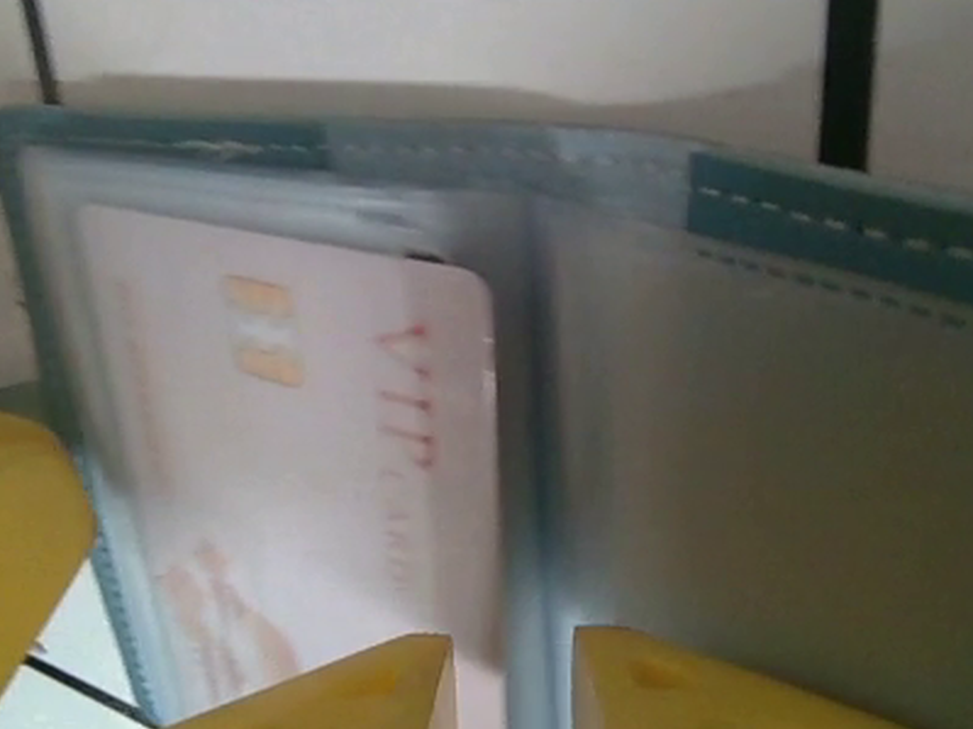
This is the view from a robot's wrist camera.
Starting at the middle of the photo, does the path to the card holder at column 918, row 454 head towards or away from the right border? towards
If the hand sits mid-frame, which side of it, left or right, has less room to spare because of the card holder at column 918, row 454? right
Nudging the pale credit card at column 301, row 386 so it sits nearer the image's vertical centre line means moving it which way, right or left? right
